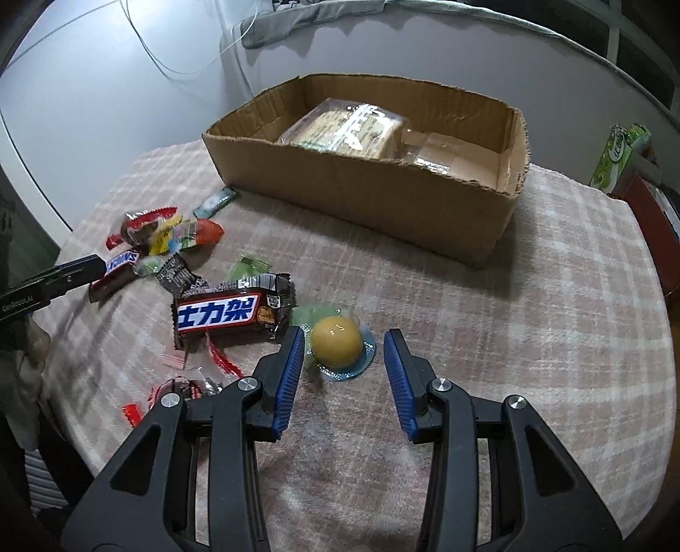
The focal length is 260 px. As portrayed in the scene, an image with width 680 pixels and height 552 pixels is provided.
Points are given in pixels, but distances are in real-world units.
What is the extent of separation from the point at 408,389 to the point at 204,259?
179mm

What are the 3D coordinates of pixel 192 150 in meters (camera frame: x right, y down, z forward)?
(-0.221, -0.175, 0.317)

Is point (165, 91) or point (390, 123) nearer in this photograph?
point (390, 123)

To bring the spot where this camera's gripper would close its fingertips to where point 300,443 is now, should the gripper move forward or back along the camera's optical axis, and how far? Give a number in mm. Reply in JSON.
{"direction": "back", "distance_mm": 21}

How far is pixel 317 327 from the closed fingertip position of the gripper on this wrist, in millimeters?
14

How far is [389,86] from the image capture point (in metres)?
0.23

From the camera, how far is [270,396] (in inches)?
2.87

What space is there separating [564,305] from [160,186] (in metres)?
0.44

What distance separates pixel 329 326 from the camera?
12.8 centimetres

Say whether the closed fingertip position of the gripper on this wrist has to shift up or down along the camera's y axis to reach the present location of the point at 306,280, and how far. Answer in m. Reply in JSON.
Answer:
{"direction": "up", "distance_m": 0.029}

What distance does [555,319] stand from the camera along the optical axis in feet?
0.41

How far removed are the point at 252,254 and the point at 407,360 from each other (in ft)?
0.45

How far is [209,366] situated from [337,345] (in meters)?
0.08

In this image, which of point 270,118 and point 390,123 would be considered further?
point 270,118

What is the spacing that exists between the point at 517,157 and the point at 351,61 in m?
0.57

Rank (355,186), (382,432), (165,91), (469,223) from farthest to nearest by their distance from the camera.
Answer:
(165,91) > (355,186) > (469,223) > (382,432)

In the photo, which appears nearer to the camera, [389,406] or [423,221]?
[389,406]

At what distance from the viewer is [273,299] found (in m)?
0.15

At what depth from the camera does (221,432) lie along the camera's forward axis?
5.3 centimetres

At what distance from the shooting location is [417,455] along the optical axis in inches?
3.83

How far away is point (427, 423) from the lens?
0.213 ft

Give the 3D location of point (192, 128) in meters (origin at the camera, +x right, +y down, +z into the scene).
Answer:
(-0.377, -0.358, 0.520)

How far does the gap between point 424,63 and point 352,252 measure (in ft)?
1.92

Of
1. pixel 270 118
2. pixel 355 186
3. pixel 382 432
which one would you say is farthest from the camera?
pixel 270 118

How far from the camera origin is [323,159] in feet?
0.47

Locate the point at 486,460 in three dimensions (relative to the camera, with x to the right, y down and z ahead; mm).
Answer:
(72, 94, 87)

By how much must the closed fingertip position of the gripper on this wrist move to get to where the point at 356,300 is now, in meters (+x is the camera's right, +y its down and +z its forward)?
(0.008, -0.017, 0.025)
